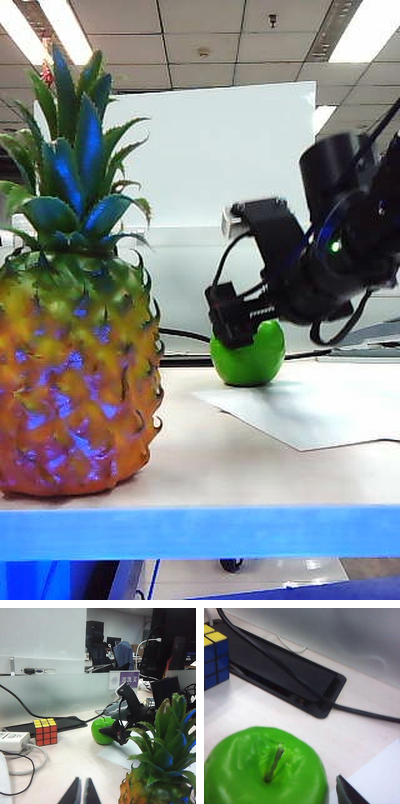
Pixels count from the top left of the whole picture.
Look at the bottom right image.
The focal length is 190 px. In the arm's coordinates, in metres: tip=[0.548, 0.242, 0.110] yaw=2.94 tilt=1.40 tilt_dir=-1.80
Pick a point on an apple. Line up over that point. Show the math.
Apple: at (262, 769)
Where the gripper would land: (263, 777)
Offset right in the image ≈ -0.001 m
Offset up in the image ≈ 0.003 m
Image right, in the arm's axes = (cos(yaw), sin(yaw)) = (cos(2.94), sin(2.94)) = (-0.980, 0.200)
Image up, in the arm's axes = (-sin(yaw), cos(yaw)) = (-0.200, -0.980)
Move = offset right × image right + offset up × image up = -0.001 × (-0.980, 0.200) + 0.003 × (-0.200, -0.980) = (0.000, -0.003) m
Goal = tip + move = (0.548, 0.242) + (0.000, -0.003) = (0.548, 0.239) m
Length of the move = √(0.000² + (-0.003)²) = 0.003 m
Lined up before moving (within 0.02 m)? 0.003 < 0.02, so yes
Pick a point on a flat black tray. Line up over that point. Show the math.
Flat black tray: at (287, 679)
Where the gripper would land: (263, 777)
Offset right in the image ≈ 0.023 m
Offset up in the image ≈ 0.166 m
Image right, in the arm's axes = (cos(yaw), sin(yaw)) = (cos(2.94), sin(2.94)) = (-0.980, 0.200)
Image up, in the arm's axes = (-sin(yaw), cos(yaw)) = (-0.200, -0.980)
Move = offset right × image right + offset up × image up = 0.023 × (-0.980, 0.200) + 0.166 × (-0.200, -0.980) = (-0.056, -0.158) m
Goal = tip + move = (0.548, 0.242) + (-0.056, -0.158) = (0.492, 0.084) m
Length of the move = √((-0.056)² + (-0.158)²) = 0.168 m
Lined up before moving (within 0.02 m)? 0.168 ≥ 0.02, so no
